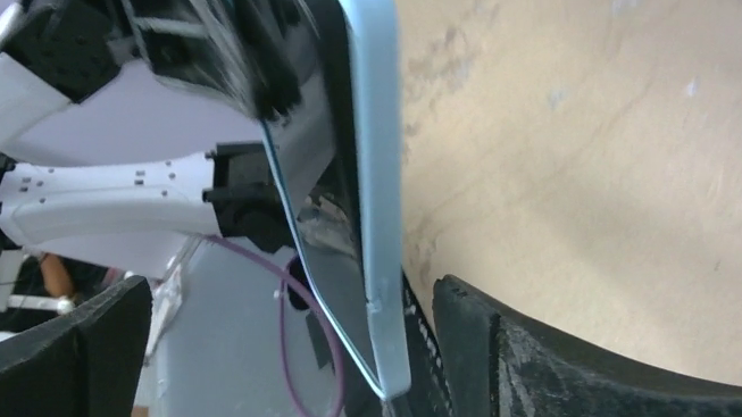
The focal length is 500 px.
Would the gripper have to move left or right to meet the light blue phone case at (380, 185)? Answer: Right
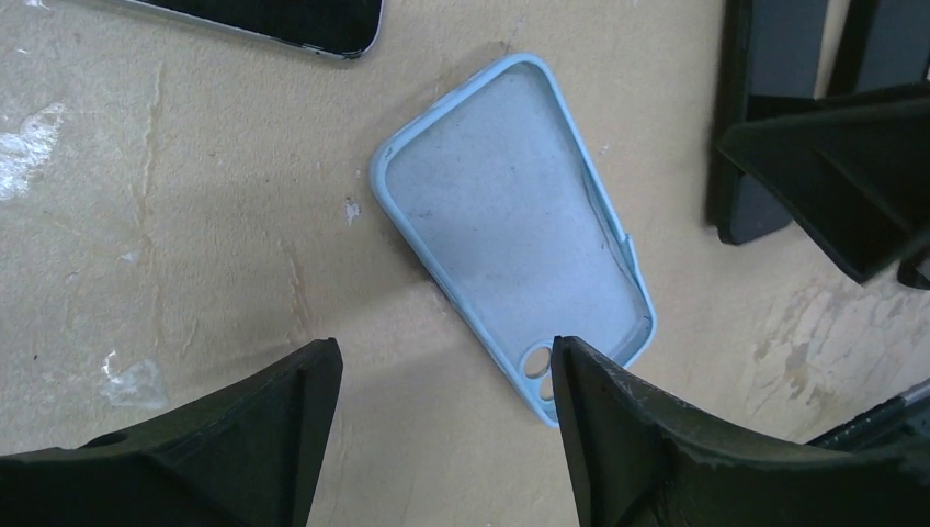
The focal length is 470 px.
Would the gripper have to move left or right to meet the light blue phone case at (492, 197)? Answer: Right
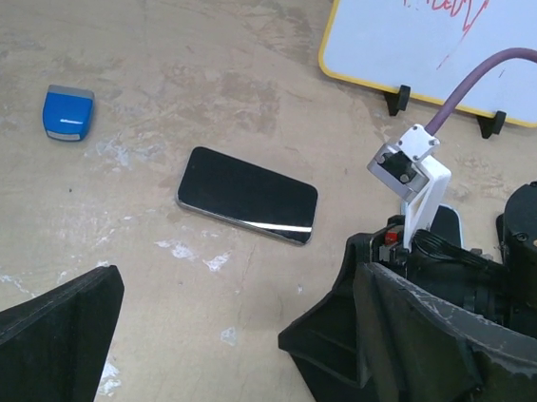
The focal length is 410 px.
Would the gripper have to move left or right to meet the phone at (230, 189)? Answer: Left
